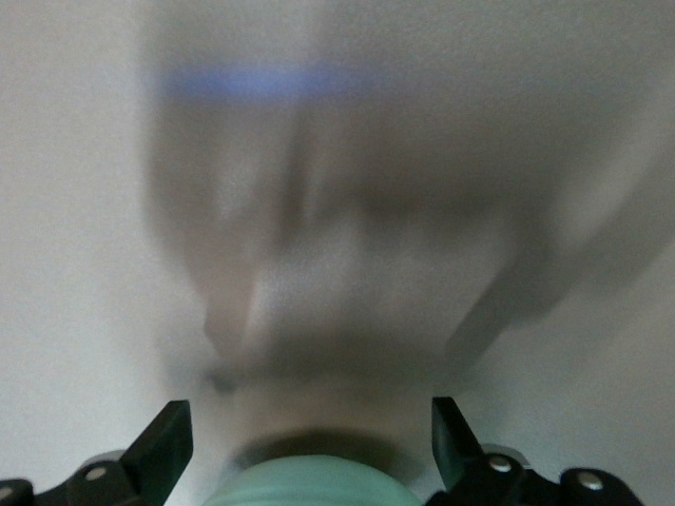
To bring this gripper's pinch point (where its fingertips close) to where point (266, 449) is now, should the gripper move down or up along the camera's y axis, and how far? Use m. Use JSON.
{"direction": "down", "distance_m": 0.035}

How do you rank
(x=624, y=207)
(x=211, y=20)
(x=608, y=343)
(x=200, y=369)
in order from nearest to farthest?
(x=211, y=20) → (x=624, y=207) → (x=608, y=343) → (x=200, y=369)

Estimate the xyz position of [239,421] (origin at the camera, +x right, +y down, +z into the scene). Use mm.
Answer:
(-46, 76, 185)

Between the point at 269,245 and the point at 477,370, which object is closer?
the point at 269,245

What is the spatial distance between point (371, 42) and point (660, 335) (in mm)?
138

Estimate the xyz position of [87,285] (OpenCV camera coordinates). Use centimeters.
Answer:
(-9.0, 1.1, 14.3)

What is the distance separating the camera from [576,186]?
11.2 centimetres

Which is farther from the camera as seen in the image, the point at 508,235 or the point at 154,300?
the point at 154,300

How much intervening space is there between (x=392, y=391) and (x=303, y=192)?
0.309 feet

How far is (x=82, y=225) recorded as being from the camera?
5.07 inches

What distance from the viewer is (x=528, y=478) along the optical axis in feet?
0.334

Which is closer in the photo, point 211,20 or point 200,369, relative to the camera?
point 211,20

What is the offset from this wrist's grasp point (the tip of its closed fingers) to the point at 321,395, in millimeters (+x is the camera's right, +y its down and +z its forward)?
(3, 0, 7)

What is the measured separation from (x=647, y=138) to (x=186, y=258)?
0.448 ft

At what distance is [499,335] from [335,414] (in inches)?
3.10

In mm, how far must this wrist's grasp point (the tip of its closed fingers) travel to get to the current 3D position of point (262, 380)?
23

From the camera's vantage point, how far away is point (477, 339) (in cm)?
14.7

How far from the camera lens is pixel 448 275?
0.433 ft

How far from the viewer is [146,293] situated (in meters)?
0.144

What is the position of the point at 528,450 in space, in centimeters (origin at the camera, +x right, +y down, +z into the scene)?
(8.7, 9.0, 18.6)

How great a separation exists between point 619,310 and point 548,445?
8.2 centimetres

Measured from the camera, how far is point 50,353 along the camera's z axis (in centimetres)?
16.6

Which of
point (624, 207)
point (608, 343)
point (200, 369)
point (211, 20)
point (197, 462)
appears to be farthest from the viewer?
point (197, 462)

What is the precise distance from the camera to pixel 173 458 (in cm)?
13.2

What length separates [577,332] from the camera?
143 mm

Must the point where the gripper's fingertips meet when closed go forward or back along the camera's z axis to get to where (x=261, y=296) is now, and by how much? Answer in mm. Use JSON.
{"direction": "back", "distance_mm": 22}

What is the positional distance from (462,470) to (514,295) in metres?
0.057
